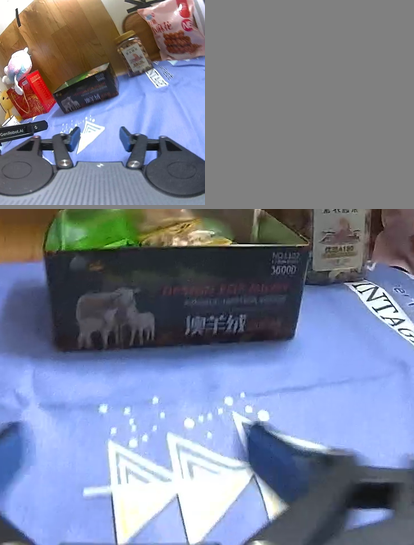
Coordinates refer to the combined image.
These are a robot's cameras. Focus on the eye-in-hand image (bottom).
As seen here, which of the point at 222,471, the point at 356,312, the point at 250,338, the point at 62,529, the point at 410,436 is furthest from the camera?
the point at 356,312

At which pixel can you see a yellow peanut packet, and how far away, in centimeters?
(179, 234), 40.9 centimeters

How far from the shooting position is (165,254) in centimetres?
28.7

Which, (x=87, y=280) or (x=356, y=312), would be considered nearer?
(x=87, y=280)

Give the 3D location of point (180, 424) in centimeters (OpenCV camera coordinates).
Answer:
(-1.7, 3.0, 26.6)

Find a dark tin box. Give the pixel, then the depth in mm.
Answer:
(174, 304), 313 mm

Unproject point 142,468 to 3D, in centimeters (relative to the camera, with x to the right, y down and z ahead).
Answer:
(-3.6, 5.4, 23.8)

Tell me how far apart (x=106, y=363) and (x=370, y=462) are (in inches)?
7.94

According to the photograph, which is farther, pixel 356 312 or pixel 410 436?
pixel 356 312

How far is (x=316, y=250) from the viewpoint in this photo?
0.437 metres

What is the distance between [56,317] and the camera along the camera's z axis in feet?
0.978

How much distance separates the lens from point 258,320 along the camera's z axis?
1.121 feet

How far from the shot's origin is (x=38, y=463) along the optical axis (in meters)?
0.228

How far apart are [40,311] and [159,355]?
0.401 ft

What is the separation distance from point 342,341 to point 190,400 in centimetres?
16.4

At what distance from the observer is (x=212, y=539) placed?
0.209 metres

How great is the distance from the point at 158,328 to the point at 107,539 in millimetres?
173

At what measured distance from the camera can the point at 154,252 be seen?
0.284 metres

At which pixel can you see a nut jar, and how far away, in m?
[325, 212], 0.411 m

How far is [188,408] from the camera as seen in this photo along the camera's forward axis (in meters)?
0.278
